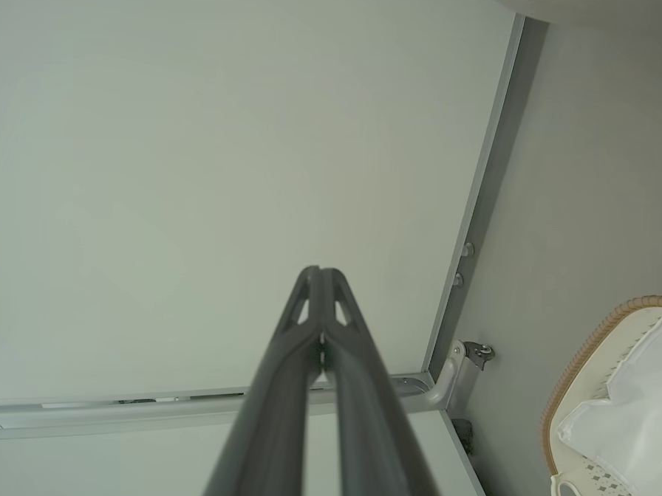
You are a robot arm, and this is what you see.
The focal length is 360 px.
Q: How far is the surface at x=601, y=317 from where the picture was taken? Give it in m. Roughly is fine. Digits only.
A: 0.57
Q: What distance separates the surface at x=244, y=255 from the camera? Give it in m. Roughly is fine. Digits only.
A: 0.75
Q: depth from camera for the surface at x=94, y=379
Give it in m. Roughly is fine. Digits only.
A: 0.83
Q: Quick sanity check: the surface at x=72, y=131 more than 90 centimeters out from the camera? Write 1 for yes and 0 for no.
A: 0
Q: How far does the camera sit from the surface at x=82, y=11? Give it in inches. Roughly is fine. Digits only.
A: 19
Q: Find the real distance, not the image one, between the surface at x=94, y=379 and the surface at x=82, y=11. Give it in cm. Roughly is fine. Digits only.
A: 77
